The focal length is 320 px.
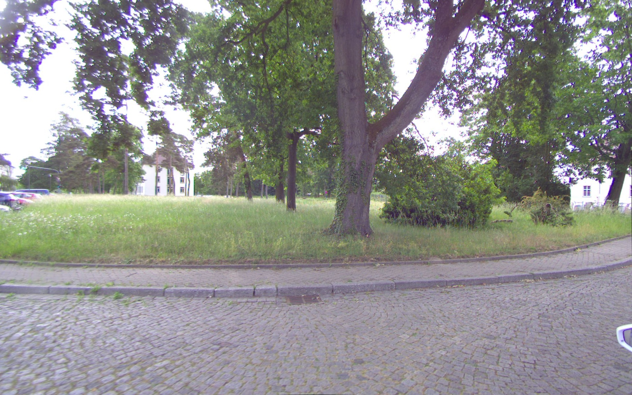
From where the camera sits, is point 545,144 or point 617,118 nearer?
point 617,118

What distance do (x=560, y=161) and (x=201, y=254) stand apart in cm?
3108

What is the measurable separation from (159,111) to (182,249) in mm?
3206

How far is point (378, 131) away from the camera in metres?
9.73

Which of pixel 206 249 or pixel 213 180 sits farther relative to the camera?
pixel 213 180

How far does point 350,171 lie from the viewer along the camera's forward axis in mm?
9865

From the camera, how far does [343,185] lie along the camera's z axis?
33.1 feet

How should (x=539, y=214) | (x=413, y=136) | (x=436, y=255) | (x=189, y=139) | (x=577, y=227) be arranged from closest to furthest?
(x=436, y=255), (x=413, y=136), (x=577, y=227), (x=539, y=214), (x=189, y=139)

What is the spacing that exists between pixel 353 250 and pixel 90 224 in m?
8.60

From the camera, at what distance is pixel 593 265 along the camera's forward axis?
7.61m

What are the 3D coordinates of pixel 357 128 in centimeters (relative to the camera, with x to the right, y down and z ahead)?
(115, -200, 949)

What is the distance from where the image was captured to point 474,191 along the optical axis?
599 inches

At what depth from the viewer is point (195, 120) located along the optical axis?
11.1m

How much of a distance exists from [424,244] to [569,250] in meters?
4.83

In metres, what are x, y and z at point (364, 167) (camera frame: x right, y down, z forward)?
(1.41, -0.97, 9.88)

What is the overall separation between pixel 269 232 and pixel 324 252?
3.24m

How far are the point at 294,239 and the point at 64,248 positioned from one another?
534cm

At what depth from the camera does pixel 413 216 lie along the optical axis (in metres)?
15.6

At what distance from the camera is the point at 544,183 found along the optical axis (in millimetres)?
28341

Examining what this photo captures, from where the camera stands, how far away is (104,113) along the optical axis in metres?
6.63

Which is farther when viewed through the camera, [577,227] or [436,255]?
[577,227]

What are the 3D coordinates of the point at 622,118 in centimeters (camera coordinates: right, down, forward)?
(2261, -582, 2405)

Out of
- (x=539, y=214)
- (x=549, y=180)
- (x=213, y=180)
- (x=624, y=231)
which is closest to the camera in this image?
(x=624, y=231)
